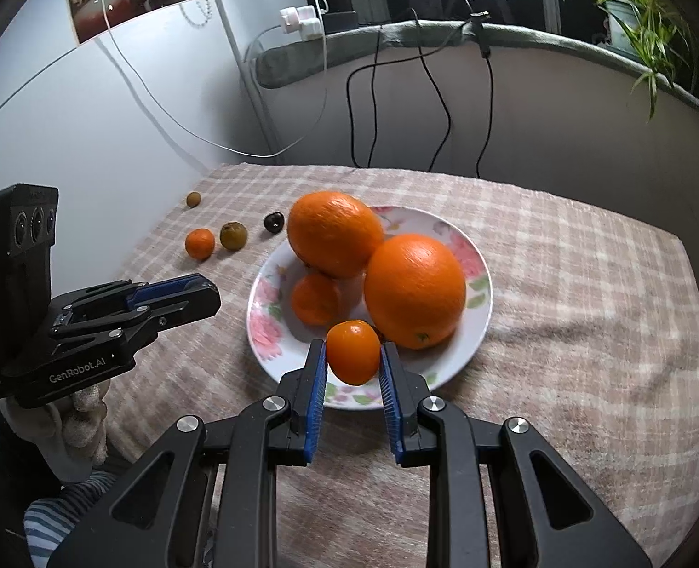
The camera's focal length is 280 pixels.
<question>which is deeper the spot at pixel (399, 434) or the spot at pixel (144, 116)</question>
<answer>spot at pixel (144, 116)</answer>
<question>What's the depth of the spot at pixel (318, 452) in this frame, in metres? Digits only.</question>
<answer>0.157</answer>
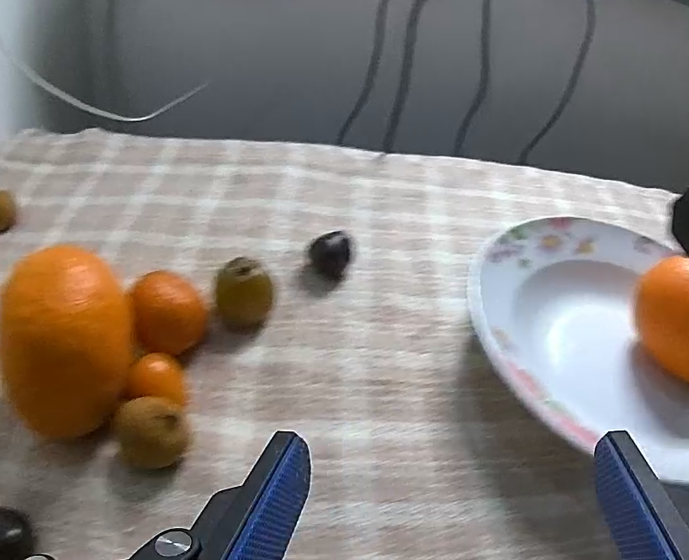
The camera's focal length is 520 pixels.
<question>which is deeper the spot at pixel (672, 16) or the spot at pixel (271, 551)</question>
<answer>spot at pixel (672, 16)</answer>
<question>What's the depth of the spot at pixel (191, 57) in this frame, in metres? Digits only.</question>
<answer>0.480</answer>
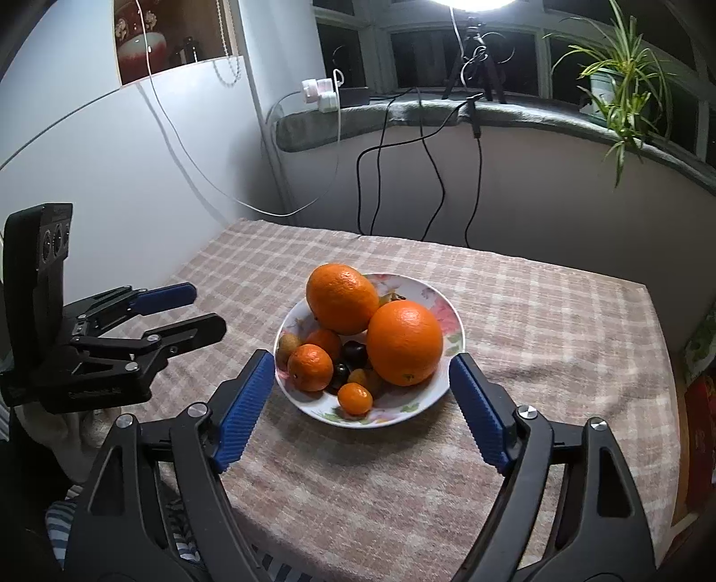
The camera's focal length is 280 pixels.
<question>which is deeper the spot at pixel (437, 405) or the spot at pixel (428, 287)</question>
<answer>spot at pixel (428, 287)</answer>
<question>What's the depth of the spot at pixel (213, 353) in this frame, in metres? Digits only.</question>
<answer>0.296</answer>
